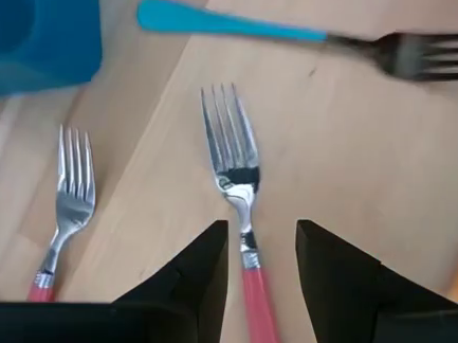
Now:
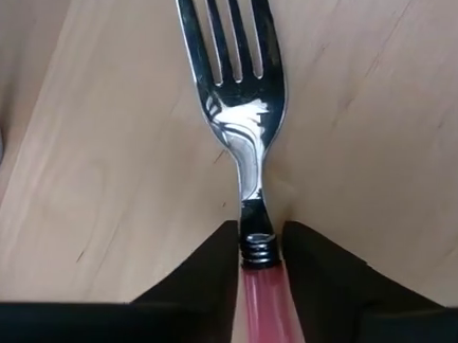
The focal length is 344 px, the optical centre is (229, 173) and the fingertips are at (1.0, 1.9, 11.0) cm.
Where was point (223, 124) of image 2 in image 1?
[228, 192]
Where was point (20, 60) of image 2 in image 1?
[114, 150]
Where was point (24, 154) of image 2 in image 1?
[107, 213]
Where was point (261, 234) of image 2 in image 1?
[250, 248]
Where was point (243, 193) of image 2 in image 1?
[241, 229]
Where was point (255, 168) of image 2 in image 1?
[247, 214]
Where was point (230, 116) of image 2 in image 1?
[235, 188]
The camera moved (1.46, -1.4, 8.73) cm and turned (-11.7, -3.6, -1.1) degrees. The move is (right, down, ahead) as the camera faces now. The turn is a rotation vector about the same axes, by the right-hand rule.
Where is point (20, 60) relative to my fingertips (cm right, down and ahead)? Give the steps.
In image 1: (114, 150)
Lens distortion: small
Corrected for the turn = (114, 150) rotated by (11.7, 3.6, 1.1) degrees = (135, 76)
Disparity in x = 135 - 20 = 115 px
Pixels from centre = 135 - 229 = -94 px
Depth = (focal length * move right - pixels from centre * move ahead) / disparity = (344 * 1.46 - (-94) * 8.73) / 115 = (502.24 - (-820.62)) / 115 = 1322.86 / 115 = 11.5 cm
Right of the camera = (x - centre x) * depth / focal length = (20 - 229) * 11.5 / 344 = -7.0 cm
Down from the camera = (y - centre y) * depth / focal length = (60 - 173) * 11.5 / 344 = -3.8 cm
Offset = (right, down, depth) - fingertips = (-7.0, -3.8, 11.5) - (1.0, 1.9, 11.0) = (-8.0, -5.7, 0.5) cm
Between the fingers? no
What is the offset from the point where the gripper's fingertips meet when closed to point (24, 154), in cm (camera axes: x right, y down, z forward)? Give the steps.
In image 1: (107, 213)
Lens distortion: small
Corrected for the turn = (107, 213) rotated by (11.7, 3.6, 1.1) degrees = (131, 140)
Disparity in x = 131 - 24 = 107 px
Pixels from centre = 131 - 229 = -98 px
Depth = (focal length * move right - pixels from centre * move ahead) / disparity = (344 * 1.46 - (-98) * 8.73) / 107 = (502.24 - (-855.54)) / 107 = 1357.78 / 107 = 12.7 cm
Right of the camera = (x - centre x) * depth / focal length = (24 - 229) * 12.7 / 344 = -7.6 cm
Down from the camera = (y - centre y) * depth / focal length = (154 - 173) * 12.7 / 344 = -0.7 cm
Offset = (right, down, depth) - fingertips = (-7.6, -0.7, 12.7) - (1.0, 1.9, 11.0) = (-8.6, -2.6, 1.7) cm
Between the fingers? no
